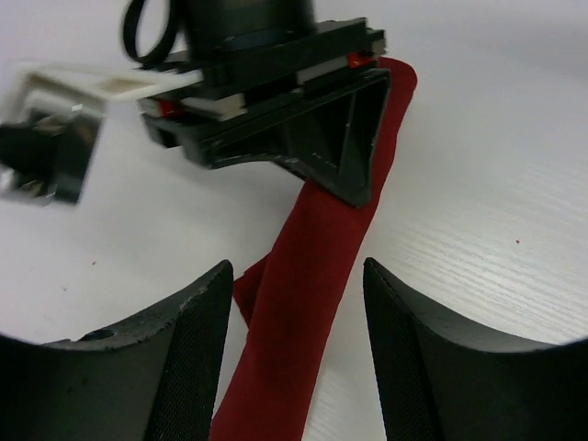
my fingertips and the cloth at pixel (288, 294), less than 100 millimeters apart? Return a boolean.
true
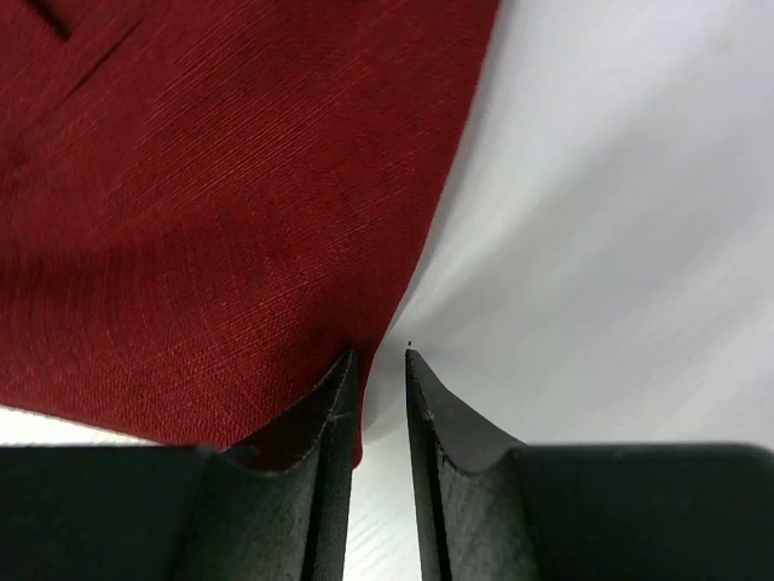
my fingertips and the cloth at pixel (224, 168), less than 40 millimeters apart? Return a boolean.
false
